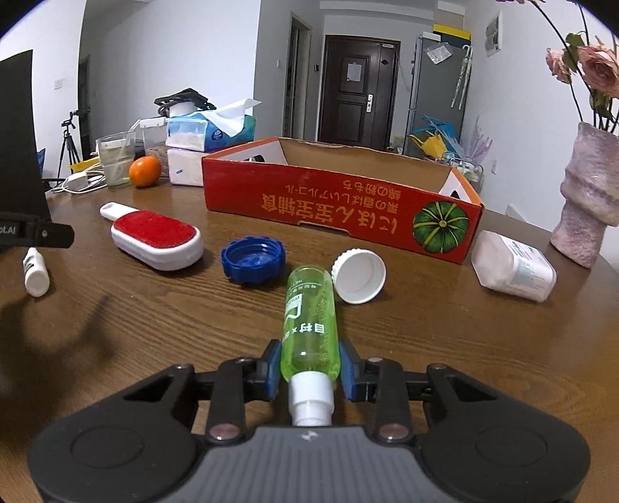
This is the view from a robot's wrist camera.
**How far does pixel (142, 71) lie from the point of view of this shot?
(A) 4 feet (B) 1 foot (C) 7 feet (D) 2 feet**
(C) 7 feet

**How far does pixel (262, 64) lie from the point of view of this shot?
(A) 7 feet (B) 12 feet**
(A) 7 feet

**How far does pixel (358, 35) lie from the point of view of this shot?
(A) 16 feet (B) 7 feet (C) 4 feet (D) 10 feet**
(D) 10 feet

**How far does pixel (298, 112) lie from the point of view of this shot?
(A) 47 feet (B) 23 feet (C) 11 feet**
(C) 11 feet

**quick check: pixel (455, 390) or pixel (366, 488) closer to cam?
(A) pixel (366, 488) (B) pixel (455, 390)**
(A) pixel (366, 488)

